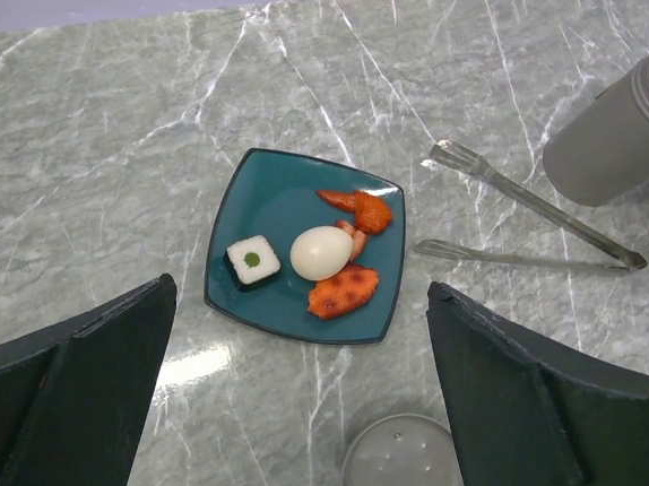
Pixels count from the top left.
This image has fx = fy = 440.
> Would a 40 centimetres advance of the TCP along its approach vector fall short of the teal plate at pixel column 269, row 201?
no
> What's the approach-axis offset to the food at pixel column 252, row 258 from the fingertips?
15.9 centimetres
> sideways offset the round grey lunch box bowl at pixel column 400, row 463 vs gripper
7.9 centimetres to the right
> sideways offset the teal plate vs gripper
4.5 centimetres to the left
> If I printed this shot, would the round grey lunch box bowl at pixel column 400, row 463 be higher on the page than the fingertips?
no
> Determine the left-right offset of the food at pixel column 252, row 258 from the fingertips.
5.5 centimetres to the left
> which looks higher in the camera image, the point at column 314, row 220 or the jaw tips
the point at column 314, row 220
